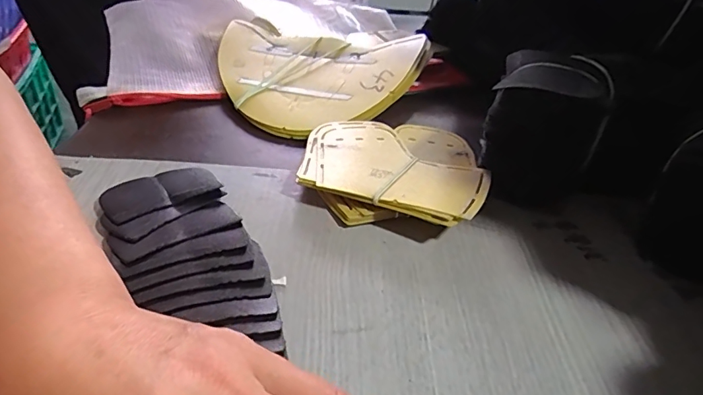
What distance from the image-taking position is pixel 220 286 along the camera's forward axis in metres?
0.250

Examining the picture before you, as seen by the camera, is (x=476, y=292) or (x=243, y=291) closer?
(x=243, y=291)

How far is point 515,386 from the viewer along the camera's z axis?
0.233 meters

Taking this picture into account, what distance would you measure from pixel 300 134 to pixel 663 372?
0.290 m

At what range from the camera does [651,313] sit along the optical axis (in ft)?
0.934

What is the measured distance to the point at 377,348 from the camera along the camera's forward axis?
241 mm

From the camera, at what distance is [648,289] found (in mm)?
303

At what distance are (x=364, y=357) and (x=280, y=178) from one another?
15.8 cm

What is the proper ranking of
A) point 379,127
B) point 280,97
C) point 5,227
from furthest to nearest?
1. point 280,97
2. point 379,127
3. point 5,227

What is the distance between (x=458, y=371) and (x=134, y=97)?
0.353 m

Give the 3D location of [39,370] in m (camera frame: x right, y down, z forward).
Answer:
(-0.103, 0.057, 0.144)

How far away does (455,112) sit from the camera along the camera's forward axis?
0.479 meters

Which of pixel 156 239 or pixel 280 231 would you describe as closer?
pixel 156 239

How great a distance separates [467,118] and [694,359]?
10.83 inches

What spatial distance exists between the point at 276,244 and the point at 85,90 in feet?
0.890

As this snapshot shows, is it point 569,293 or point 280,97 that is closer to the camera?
point 569,293

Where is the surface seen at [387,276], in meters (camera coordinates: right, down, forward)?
(0.021, 0.048, 0.281)

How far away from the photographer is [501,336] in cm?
25.5

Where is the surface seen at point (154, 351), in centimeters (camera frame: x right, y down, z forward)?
(-6.9, 5.4, 15.6)

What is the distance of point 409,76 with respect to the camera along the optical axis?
463 mm

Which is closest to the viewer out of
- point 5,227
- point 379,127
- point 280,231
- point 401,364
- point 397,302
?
point 5,227

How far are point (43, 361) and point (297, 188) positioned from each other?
0.209 meters

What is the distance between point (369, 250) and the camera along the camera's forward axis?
29.9 cm
